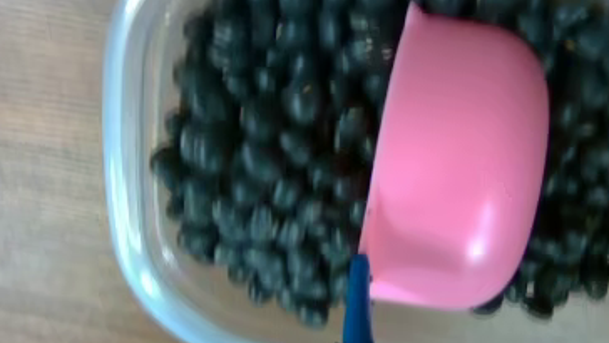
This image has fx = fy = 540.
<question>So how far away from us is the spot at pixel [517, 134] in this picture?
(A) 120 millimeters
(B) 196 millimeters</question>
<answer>A</answer>
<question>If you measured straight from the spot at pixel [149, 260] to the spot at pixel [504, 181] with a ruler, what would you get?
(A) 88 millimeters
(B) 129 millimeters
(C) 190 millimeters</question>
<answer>A</answer>
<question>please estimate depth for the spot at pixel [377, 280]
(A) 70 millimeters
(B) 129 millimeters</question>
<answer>B</answer>
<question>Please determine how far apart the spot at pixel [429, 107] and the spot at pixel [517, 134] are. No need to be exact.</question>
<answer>22 millimeters</answer>
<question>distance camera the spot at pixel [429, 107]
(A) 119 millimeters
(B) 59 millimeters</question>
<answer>A</answer>
